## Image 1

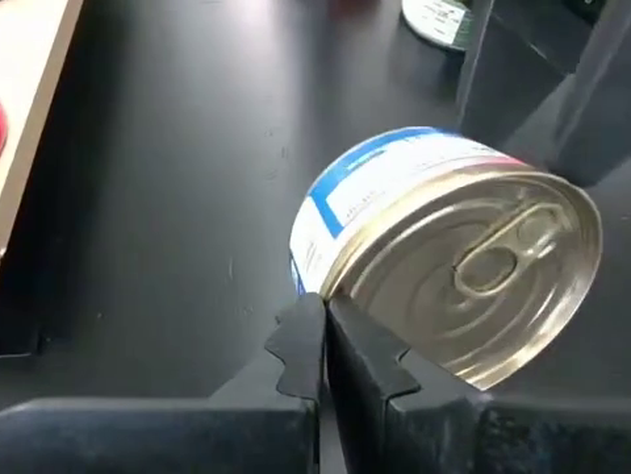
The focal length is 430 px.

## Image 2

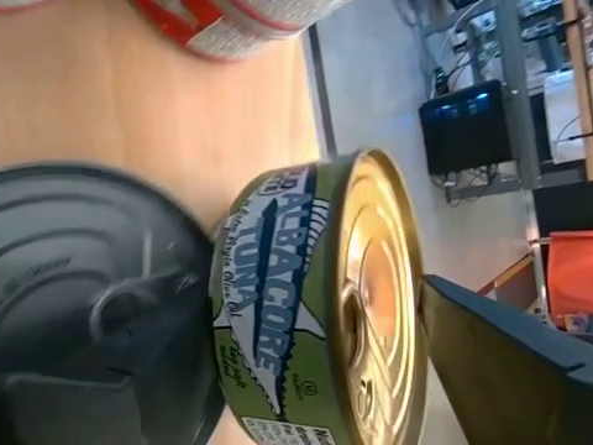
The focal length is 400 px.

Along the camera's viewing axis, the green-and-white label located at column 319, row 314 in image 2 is 7.8 cm out.
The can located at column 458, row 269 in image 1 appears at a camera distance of 11.2 cm.
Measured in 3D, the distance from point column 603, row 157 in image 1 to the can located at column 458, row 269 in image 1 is 4.1 cm.
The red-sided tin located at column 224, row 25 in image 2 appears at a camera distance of 14.1 cm.
